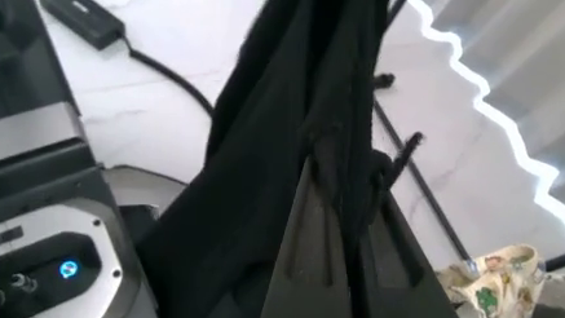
farther of the point at (398, 88) and the point at (164, 142): the point at (398, 88)
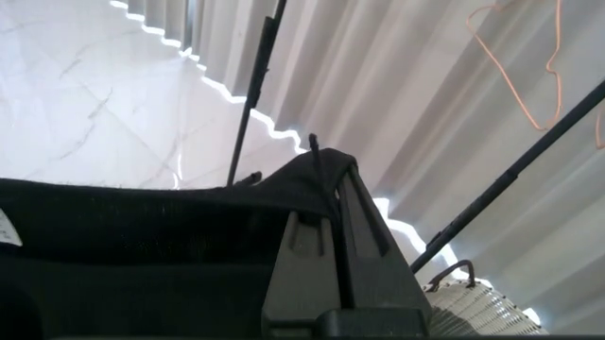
farther of the point at (492, 166) and the point at (586, 107): the point at (492, 166)
